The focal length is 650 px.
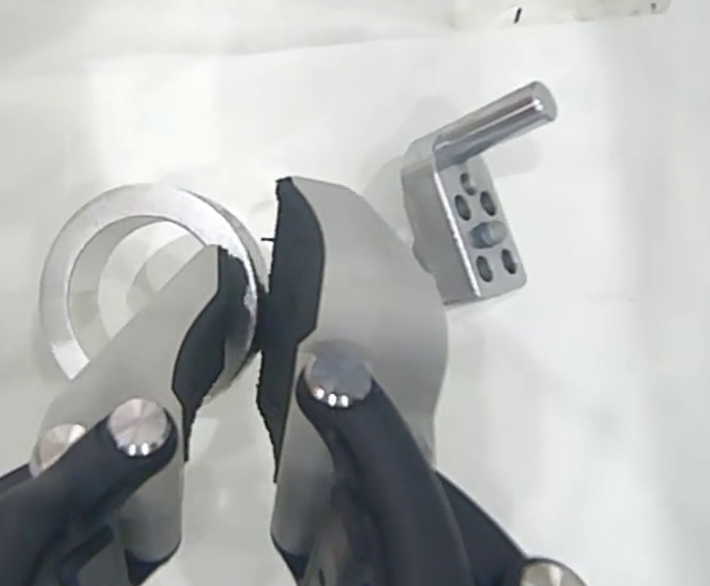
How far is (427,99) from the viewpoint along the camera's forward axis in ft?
0.583

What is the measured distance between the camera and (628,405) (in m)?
0.177

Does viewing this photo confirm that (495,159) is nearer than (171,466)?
No

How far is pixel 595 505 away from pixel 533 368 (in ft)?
0.119

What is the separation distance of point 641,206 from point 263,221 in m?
0.097

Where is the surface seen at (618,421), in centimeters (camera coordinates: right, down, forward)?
(6.4, 3.2, 17.7)

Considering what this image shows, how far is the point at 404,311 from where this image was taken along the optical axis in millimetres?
105

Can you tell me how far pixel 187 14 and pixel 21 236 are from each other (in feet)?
0.269

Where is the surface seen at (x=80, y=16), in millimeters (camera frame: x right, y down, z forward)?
(-82, -83, 177)

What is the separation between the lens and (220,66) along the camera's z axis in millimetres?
177

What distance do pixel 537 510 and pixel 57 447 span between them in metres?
0.132

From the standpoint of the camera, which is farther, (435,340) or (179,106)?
(179,106)

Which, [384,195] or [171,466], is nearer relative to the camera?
[171,466]

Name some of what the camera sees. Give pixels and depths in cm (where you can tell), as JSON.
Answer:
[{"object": "small bracket", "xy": [465, 206], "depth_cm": 16.0}, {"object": "metal ring", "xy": [133, 209]}]

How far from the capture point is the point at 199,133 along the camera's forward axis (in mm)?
177

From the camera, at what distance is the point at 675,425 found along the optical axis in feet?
0.580

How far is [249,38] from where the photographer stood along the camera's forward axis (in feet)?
0.583

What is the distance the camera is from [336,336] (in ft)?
0.329
